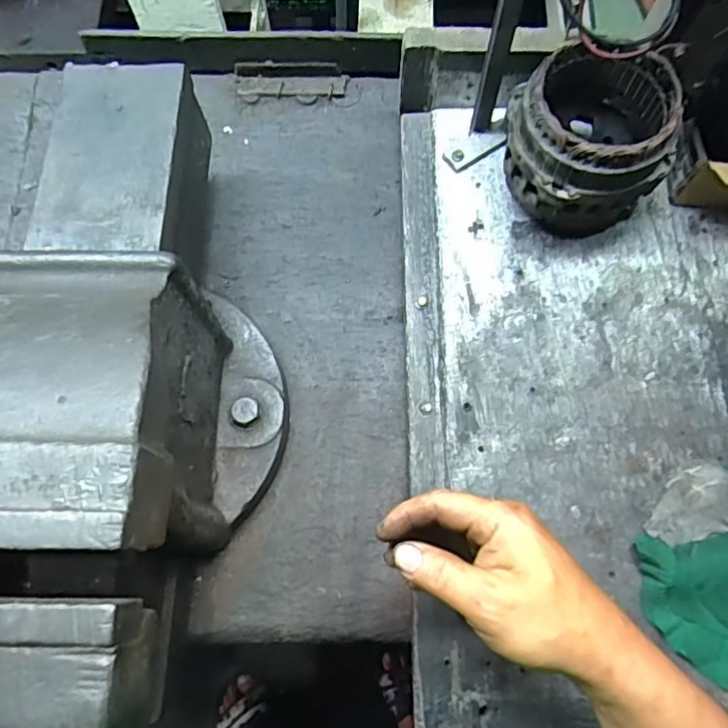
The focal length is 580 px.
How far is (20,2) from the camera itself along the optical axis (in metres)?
0.901

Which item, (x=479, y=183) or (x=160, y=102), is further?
(x=479, y=183)

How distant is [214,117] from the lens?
64.7 cm

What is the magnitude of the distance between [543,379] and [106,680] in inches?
15.83

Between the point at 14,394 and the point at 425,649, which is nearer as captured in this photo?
the point at 14,394

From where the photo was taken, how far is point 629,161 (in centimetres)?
45.2

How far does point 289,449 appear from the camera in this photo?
525 millimetres

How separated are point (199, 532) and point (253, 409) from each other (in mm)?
120

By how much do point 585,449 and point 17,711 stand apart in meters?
0.425

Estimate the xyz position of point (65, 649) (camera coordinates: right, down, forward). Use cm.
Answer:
(-11.8, 11.3, 22.9)

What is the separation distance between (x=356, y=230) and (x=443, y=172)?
0.344ft

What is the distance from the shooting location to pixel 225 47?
629 millimetres

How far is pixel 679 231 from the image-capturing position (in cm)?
55.8

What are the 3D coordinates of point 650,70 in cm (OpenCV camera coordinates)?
(23.8, -24.4, 48.2)

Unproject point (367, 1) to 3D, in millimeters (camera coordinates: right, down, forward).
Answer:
(5, -492, 786)

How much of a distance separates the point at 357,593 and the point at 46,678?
0.293 meters

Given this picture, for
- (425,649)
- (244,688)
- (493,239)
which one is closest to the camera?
(425,649)

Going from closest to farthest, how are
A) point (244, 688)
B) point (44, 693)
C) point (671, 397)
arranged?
1. point (44, 693)
2. point (671, 397)
3. point (244, 688)

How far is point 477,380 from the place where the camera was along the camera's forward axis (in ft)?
1.687

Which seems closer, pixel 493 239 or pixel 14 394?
pixel 14 394

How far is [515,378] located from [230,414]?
0.826 ft

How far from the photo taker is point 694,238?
55.6 centimetres

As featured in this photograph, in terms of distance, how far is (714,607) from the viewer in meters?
0.441
